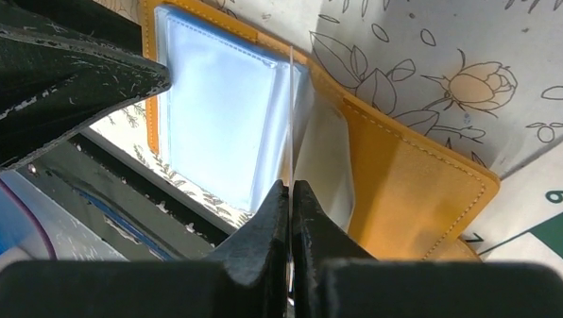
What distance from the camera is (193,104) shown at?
0.193 meters

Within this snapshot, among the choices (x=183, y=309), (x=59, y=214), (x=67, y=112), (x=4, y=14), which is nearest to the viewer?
(x=183, y=309)

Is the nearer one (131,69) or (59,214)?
(131,69)

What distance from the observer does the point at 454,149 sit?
139mm

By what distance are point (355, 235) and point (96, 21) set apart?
0.146 meters

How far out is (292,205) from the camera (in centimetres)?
12.3

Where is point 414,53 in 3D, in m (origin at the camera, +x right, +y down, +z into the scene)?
(0.042, -0.034, 0.128)

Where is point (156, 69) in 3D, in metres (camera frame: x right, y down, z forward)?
(-0.053, -0.038, 0.174)

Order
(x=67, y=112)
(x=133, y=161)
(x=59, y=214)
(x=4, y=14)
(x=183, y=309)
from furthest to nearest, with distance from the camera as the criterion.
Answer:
(x=59, y=214), (x=133, y=161), (x=67, y=112), (x=4, y=14), (x=183, y=309)

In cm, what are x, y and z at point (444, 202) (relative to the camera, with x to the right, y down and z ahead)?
(6.0, 1.6, 15.0)

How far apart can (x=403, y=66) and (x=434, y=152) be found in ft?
0.106

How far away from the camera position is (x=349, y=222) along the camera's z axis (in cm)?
18.5

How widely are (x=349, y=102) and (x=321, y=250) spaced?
0.078 metres

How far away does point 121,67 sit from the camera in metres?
0.163

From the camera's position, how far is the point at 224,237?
0.277m

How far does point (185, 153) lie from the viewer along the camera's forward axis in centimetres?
22.0

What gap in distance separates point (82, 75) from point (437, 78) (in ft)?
0.426

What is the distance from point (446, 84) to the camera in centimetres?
12.7

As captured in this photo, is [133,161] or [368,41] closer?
[368,41]

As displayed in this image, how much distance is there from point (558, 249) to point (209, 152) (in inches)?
6.02

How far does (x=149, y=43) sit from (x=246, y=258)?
5.69 inches

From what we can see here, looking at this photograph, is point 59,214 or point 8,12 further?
point 59,214

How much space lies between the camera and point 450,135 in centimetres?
13.7
